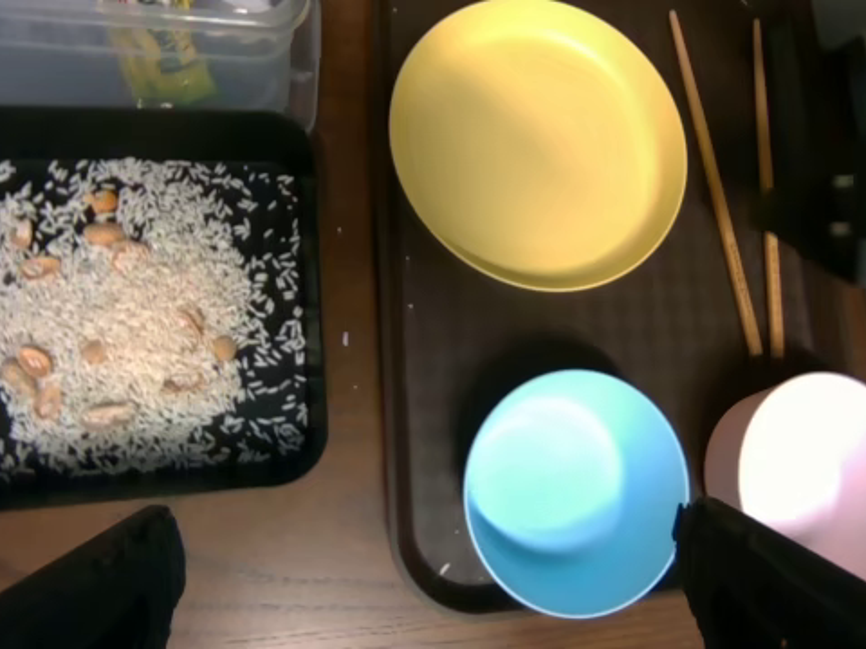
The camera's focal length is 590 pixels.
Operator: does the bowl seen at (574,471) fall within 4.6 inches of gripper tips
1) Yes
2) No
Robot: 2
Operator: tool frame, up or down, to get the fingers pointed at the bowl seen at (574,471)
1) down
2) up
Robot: 1
